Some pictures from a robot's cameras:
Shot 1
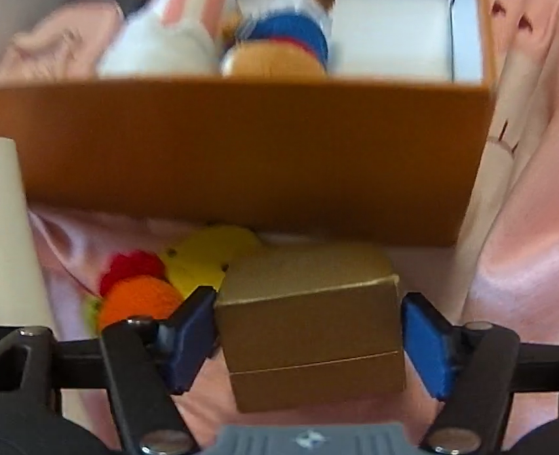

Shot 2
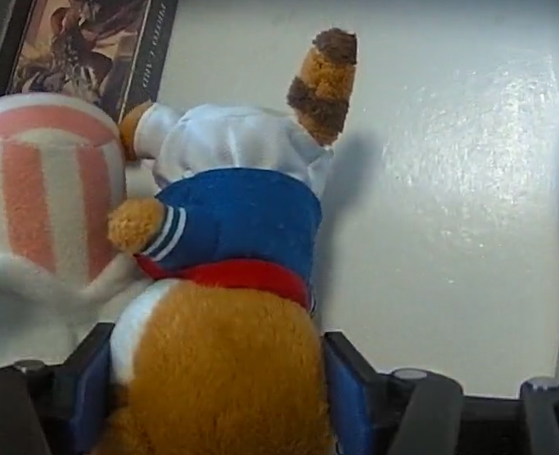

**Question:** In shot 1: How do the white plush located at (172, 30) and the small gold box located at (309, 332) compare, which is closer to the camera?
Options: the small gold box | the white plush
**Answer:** the small gold box

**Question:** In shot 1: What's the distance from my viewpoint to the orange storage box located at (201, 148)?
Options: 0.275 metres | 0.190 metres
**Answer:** 0.190 metres

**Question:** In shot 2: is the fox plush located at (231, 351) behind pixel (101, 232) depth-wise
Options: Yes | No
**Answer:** No

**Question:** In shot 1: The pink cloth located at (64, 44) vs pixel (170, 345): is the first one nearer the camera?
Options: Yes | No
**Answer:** No

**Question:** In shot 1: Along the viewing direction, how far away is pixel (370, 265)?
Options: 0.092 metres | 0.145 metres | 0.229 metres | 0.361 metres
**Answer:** 0.145 metres

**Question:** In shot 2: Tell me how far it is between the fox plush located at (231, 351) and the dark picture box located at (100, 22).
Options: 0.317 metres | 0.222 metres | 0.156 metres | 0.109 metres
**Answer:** 0.156 metres

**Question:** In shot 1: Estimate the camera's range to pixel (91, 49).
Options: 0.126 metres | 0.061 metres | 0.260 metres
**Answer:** 0.260 metres

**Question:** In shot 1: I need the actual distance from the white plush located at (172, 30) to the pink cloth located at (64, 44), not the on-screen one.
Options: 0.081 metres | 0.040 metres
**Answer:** 0.081 metres

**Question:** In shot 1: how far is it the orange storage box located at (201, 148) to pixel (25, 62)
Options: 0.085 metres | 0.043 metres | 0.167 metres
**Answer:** 0.167 metres

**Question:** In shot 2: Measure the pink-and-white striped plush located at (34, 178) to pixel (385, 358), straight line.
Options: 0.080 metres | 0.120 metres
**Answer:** 0.120 metres

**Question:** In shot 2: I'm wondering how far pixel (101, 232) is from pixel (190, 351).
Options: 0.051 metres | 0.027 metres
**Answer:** 0.051 metres

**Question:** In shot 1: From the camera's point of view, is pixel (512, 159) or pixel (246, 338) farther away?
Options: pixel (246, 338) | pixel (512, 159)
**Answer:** pixel (512, 159)

